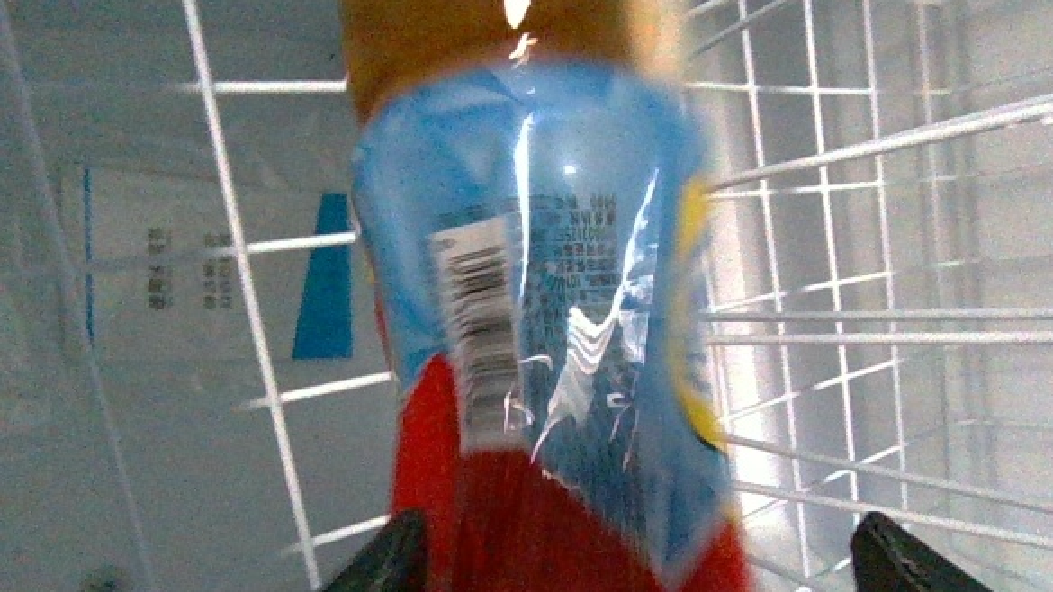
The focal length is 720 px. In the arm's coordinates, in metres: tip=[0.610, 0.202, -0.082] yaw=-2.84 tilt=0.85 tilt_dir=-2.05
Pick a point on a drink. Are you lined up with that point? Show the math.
Drink: at (542, 421)
Going straight down, the gripper lands at: (632, 536)
Gap right in the picture ~ -0.012 m
Gap up in the picture ~ 0.015 m
Picture right, in the arm's axes = (cos(yaw), sin(yaw)) = (cos(-2.84), sin(-2.84)) = (-0.955, -0.297)
Picture up, in the arm's axes = (-sin(yaw), cos(yaw)) = (0.297, -0.955)
Move = gap right * picture right + gap up * picture up = -0.012 * (-0.955, -0.297) + 0.015 * (0.297, -0.955) = (0.016, -0.011) m
New position = tip + move = (0.610, 0.202) + (0.016, -0.011) = (0.626, 0.191) m
Distance to move = sqrt(0.016**2 + (-0.011)**2) = 0.019 m
Lined up (within 0.02 m)? 0.019 < 0.02, so yes
